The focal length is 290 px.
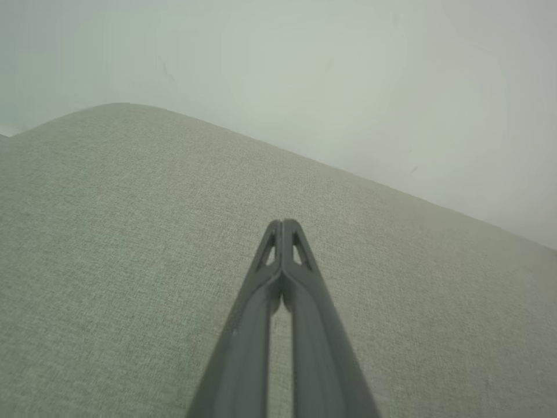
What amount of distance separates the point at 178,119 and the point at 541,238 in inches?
35.09

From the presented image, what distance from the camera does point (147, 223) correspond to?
0.24 m

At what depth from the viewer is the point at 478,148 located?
604 millimetres

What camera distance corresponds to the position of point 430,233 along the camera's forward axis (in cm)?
37.2

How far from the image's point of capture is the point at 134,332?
0.18m

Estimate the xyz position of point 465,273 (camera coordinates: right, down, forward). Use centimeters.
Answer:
(21.1, 7.3, 32.0)

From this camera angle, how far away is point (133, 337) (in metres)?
0.17

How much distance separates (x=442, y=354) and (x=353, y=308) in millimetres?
79

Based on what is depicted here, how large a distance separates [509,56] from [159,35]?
67.8 centimetres

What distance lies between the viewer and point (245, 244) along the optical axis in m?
0.26

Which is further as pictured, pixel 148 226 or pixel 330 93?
pixel 330 93

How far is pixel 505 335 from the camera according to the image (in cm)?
26.4

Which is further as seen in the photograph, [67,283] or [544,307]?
[544,307]

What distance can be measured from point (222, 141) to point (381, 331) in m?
0.32

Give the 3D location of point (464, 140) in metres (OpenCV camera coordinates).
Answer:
(0.398, -0.148, 0.599)

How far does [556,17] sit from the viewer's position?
0.46 metres

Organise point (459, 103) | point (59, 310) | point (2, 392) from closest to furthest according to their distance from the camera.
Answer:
point (2, 392), point (59, 310), point (459, 103)

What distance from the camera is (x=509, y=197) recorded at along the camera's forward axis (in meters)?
0.66

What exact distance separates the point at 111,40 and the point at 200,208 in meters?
0.53

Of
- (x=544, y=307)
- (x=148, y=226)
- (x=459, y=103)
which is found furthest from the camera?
(x=459, y=103)

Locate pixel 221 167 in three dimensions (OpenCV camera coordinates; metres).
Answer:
(-0.070, -0.051, 0.348)

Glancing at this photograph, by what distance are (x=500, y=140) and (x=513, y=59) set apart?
0.525ft

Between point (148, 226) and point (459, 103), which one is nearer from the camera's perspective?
point (148, 226)
